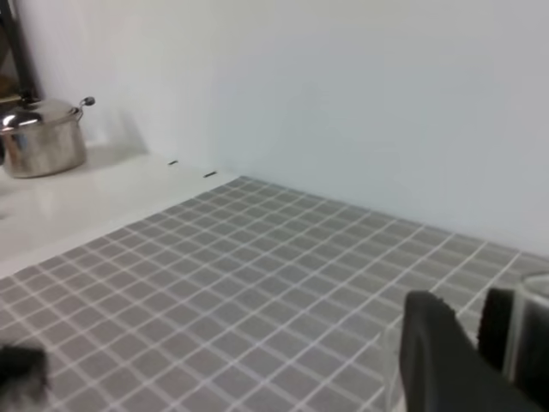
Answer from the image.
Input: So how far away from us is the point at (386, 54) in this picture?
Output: About 75.7 cm.
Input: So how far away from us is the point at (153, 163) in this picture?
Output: About 120.3 cm.
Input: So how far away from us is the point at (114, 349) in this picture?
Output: About 58.9 cm.
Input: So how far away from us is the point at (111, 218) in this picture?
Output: About 93.3 cm.
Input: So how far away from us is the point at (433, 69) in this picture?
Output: About 71.8 cm.
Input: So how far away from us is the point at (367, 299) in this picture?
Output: About 63.9 cm.
